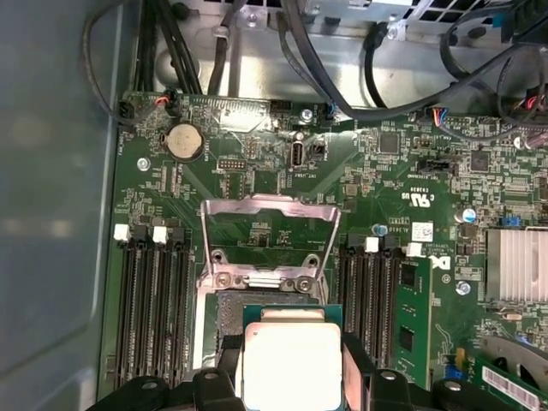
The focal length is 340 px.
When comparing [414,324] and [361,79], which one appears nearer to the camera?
[414,324]

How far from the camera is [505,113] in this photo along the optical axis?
0.682 feet

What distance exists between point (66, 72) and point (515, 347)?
24.0cm

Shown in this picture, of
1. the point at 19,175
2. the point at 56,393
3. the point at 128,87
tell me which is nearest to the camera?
the point at 19,175

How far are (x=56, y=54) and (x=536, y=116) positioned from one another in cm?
26.0

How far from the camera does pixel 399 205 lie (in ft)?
0.67

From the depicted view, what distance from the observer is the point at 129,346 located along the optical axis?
191mm

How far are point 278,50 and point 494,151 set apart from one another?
0.15 metres

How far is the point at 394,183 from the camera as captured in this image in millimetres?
206

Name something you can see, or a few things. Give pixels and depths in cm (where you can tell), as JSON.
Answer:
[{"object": "green module", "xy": [415, 318], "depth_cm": 17.9}, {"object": "cpu cover", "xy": [267, 205]}]

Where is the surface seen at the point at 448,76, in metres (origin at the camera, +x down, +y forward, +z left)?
(-0.089, 0.226, -0.118)

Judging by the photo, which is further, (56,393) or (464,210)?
(464,210)

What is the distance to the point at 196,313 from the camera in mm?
194

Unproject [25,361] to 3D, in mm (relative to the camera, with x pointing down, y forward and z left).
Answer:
(60, 131, 97)

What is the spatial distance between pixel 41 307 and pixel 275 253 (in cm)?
11.6

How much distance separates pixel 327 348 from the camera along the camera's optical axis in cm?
14.6

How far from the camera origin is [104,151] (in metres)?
0.19

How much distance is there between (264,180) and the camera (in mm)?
202
